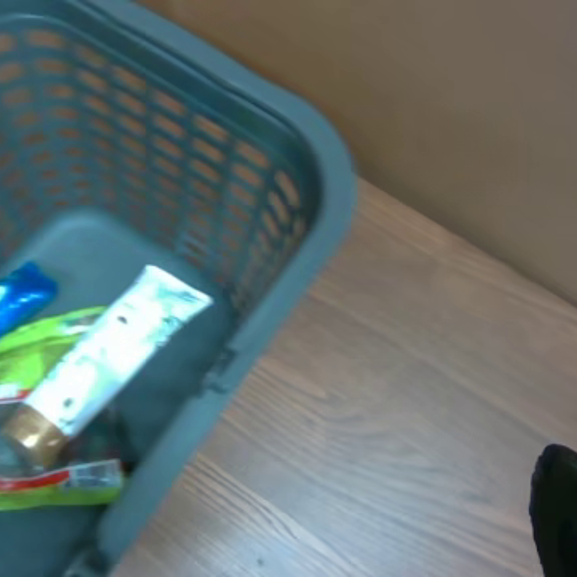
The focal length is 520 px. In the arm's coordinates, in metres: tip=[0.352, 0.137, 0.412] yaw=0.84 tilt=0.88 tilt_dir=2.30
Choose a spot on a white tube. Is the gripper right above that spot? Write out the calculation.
White tube: pixel (112, 356)
Going straight down, the gripper lands at: (186, 508)
Error right in the picture ≈ -0.071 m
Error up in the picture ≈ 0.119 m
Picture right, in the arm's axes = (cos(yaw), sin(yaw)) = (cos(0.84), sin(0.84)) = (0.667, 0.745)
Picture up, in the arm's axes = (-sin(yaw), cos(yaw)) = (-0.745, 0.667)
Move = error right · picture right + error up · picture up = -0.071 · (0.667, 0.745) + 0.119 · (-0.745, 0.667) = (-0.136, 0.026) m
Target = tip + move = (0.352, 0.137) + (-0.136, 0.026) = (0.216, 0.163) m
Distance to move = √((-0.136)² + 0.026²) = 0.138 m
Lined up (within 0.02 m)? 0.138 ≥ 0.02, so no
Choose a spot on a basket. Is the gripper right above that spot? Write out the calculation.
Basket: pixel (265, 103)
Going straight down, the gripper lands at: (186, 508)
Error right in the picture ≈ 0.029 m
Error up in the picture ≈ 0.224 m
Picture right, in the arm's axes = (cos(yaw), sin(yaw)) = (cos(0.84), sin(0.84)) = (0.667, 0.745)
Picture up, in the arm's axes = (-sin(yaw), cos(yaw)) = (-0.745, 0.667)
Move = error right · picture right + error up · picture up = 0.029 · (0.667, 0.745) + 0.224 · (-0.745, 0.667) = (-0.148, 0.171) m
Target = tip + move = (0.352, 0.137) + (-0.148, 0.171) = (0.204, 0.308) m
Distance to move = √((-0.148)² + 0.171²) = 0.226 m
Lined up (within 0.02 m)? 0.226 ≥ 0.02, so no
